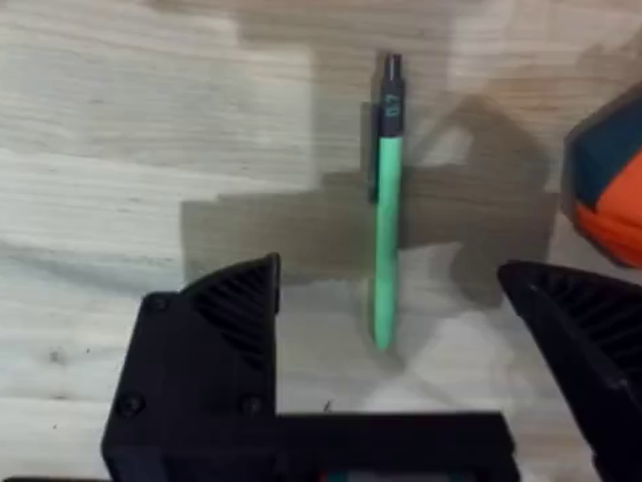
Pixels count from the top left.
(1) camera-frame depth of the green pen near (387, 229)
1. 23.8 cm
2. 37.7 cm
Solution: 1
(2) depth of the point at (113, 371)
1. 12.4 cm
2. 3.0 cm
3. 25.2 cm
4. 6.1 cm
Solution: 3
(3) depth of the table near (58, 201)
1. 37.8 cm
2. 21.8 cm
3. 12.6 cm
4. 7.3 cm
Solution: 2
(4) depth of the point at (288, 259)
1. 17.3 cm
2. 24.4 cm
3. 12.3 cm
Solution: 2
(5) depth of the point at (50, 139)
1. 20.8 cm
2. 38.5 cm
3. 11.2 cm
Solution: 1
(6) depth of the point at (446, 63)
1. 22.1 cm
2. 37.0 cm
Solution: 1
